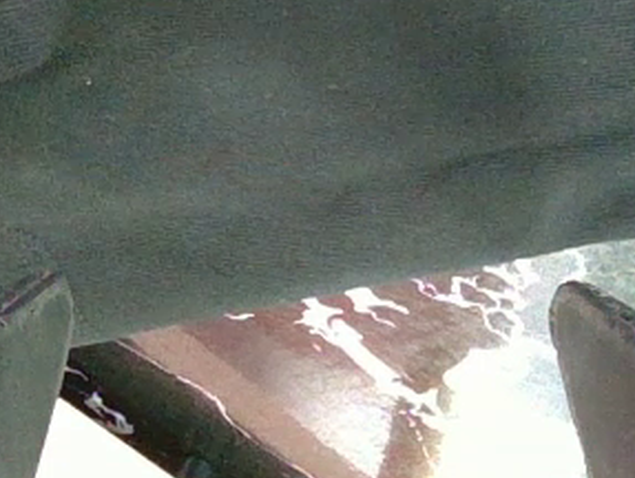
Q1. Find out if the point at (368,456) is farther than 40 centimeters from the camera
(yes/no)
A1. No.

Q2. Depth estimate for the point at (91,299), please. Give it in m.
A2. 0.199 meters.

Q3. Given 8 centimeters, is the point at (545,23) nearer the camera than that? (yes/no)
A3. No.

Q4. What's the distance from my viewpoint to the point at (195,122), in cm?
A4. 14.8 centimeters.

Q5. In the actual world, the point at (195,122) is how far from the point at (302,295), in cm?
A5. 5.2 centimeters.

